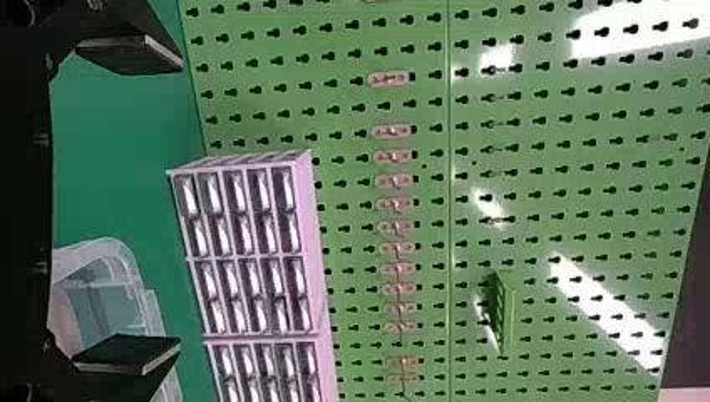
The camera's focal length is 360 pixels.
What distance separates the point at (677,138) from the camera? Measure in mm. A rough figure will do. Spell it out.

six hundred ninety-one millimetres

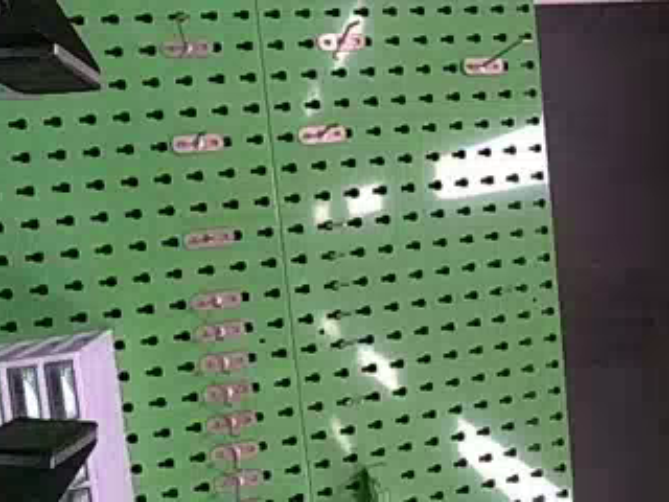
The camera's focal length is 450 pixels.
What distance separates the point at (126,362) from the camera? Measure in mm. A rough figure will do. Spell it out.

six hundred eighty-seven millimetres

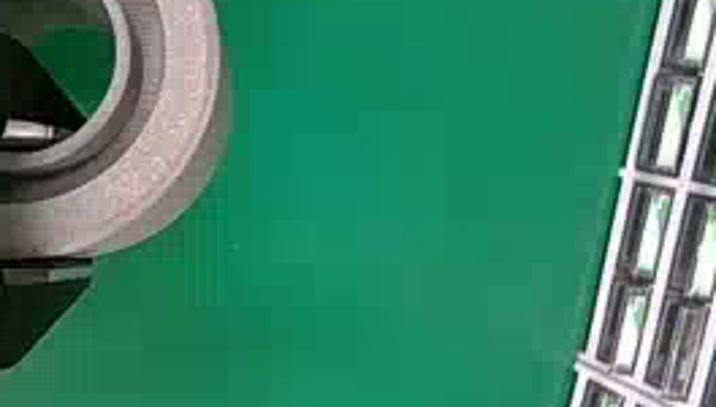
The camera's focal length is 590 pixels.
What distance separates the point at (467,118) from the camera? Measure in mm. A rough figure will do. Spell it out.

three hundred seventy-four millimetres

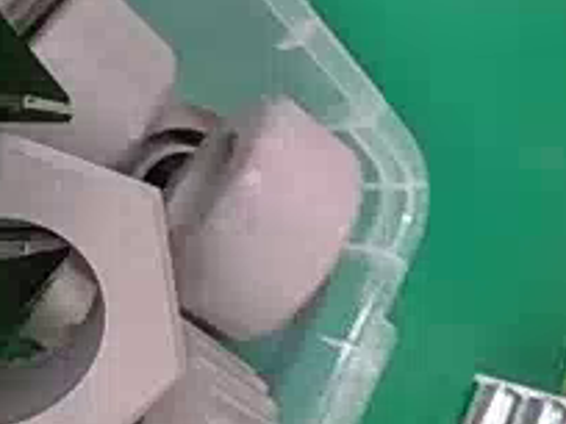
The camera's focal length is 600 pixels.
What distance separates the point at (145,289) from the camera? Measure in mm. A rough figure will do. Spell it out.

one hundred sixty-seven millimetres

